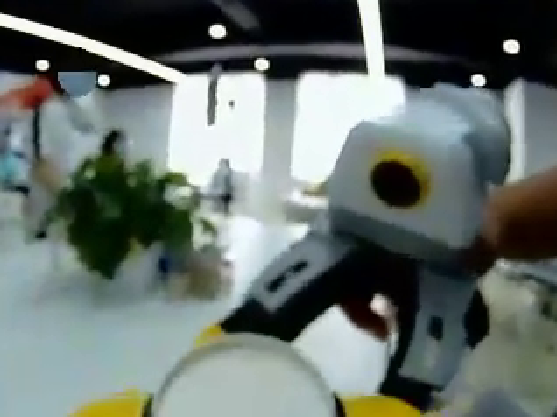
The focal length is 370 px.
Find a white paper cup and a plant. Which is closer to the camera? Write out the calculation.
White paper cup: at (244, 412), depth ≈ 9.7 cm
Plant: at (119, 209), depth ≈ 71.3 cm
Depths: 9.7 < 71.3
Closer: white paper cup
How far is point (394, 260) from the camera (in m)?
0.176
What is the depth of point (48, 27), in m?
3.300
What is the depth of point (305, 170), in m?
5.267
